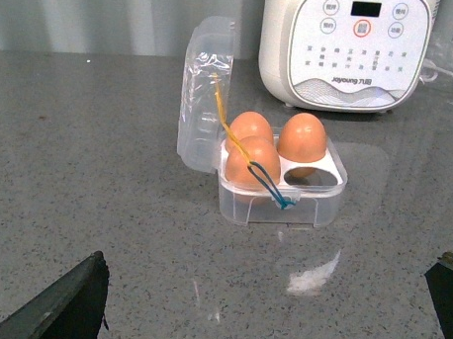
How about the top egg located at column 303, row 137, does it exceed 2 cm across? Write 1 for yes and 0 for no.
1
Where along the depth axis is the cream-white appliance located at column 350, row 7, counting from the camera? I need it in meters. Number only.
0.415
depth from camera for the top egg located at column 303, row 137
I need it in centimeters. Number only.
32.9
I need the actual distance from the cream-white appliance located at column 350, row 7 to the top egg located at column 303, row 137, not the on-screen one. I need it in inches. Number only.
7.3
